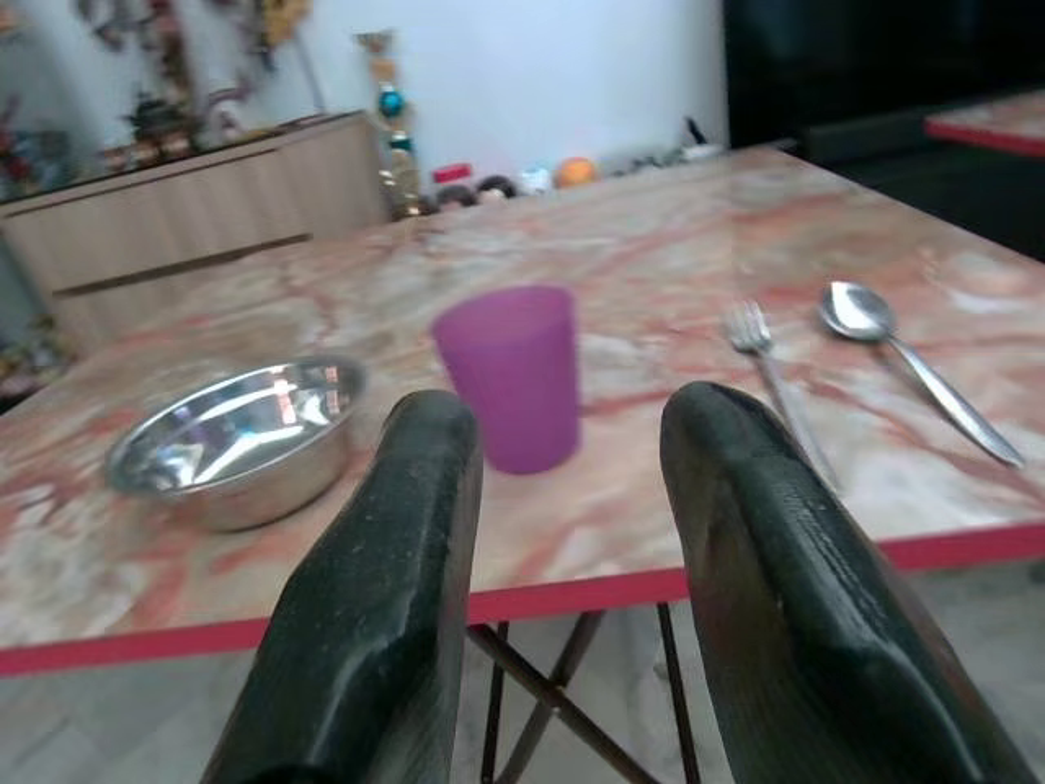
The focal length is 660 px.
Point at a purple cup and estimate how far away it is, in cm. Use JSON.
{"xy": [531, 366], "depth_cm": 30.9}
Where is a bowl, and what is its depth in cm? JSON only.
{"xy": [245, 449], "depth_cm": 39.8}
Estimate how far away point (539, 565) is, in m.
0.28
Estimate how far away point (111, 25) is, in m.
1.30
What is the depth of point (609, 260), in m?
0.65
